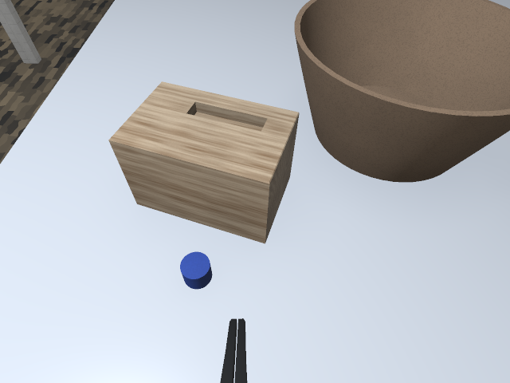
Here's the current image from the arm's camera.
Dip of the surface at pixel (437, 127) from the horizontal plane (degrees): 74
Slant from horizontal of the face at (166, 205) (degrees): 90
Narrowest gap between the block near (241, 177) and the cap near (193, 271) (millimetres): 25
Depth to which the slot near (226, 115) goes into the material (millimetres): 7
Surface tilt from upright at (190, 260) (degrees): 90
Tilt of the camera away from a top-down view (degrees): 39
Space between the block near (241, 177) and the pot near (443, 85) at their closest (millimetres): 21
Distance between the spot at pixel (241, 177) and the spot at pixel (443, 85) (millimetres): 217
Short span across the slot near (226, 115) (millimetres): 12
